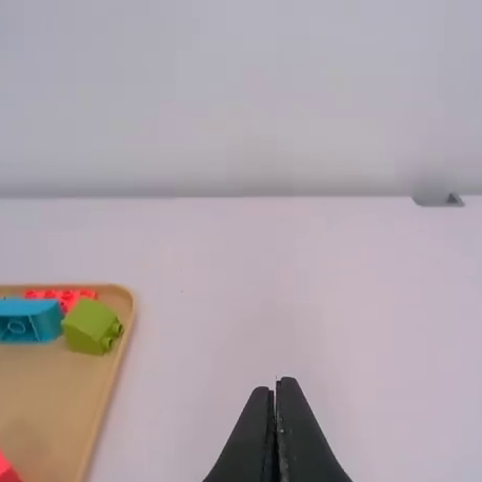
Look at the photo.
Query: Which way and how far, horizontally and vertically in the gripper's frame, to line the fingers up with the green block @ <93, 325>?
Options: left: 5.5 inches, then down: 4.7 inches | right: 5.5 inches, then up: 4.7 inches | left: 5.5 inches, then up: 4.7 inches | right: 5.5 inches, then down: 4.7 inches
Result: left: 5.5 inches, then down: 4.7 inches
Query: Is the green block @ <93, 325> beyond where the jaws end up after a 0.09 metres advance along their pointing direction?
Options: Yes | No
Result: Yes
